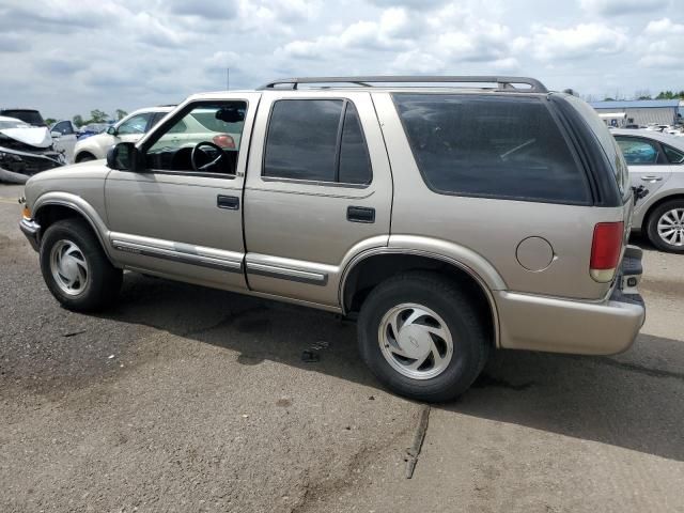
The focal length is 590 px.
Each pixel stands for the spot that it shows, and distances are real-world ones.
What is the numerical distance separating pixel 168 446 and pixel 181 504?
1.66 feet

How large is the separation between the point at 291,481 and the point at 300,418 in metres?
0.59

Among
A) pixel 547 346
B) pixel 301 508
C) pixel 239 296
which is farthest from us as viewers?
pixel 239 296

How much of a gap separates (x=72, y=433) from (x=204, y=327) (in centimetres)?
163

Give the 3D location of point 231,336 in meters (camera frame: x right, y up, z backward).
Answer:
(-0.87, -0.63, -4.65)

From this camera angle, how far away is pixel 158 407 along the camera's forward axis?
3564mm

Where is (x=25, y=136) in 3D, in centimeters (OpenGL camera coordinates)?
(-734, 279, -1362)

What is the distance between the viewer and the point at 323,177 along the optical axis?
3721mm

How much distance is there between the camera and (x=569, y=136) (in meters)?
3.10

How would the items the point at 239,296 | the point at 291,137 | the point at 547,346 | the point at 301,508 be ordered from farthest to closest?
the point at 239,296
the point at 291,137
the point at 547,346
the point at 301,508

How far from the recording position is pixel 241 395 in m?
3.72

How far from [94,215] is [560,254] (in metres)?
3.52

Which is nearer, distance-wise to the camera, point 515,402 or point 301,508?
point 301,508

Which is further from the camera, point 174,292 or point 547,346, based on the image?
point 174,292

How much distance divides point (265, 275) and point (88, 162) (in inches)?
88.6

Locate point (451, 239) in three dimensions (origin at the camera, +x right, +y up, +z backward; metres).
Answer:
(0.62, 0.09, -3.32)

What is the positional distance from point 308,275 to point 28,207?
2883mm

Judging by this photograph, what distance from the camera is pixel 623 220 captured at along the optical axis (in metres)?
3.10

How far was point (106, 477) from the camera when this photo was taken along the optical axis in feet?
9.52

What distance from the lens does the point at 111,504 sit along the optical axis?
107 inches

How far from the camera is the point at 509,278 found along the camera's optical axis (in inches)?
127

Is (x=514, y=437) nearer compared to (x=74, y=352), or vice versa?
(x=514, y=437)

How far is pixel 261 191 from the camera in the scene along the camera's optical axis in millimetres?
3902
